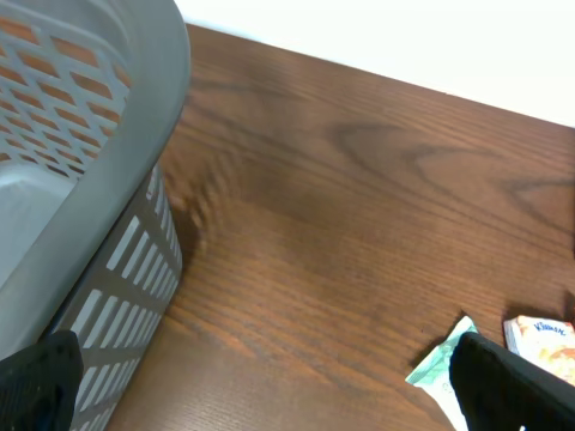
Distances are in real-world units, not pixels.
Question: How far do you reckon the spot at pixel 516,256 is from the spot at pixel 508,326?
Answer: 77 mm

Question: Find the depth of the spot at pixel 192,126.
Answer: 435 mm

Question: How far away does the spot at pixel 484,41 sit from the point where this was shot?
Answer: 392 mm

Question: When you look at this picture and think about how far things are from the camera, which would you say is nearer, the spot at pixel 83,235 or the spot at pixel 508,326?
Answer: the spot at pixel 83,235

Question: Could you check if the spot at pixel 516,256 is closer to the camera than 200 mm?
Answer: no

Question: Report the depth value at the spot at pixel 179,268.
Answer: 340 mm

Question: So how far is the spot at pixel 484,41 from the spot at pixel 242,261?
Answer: 323 mm

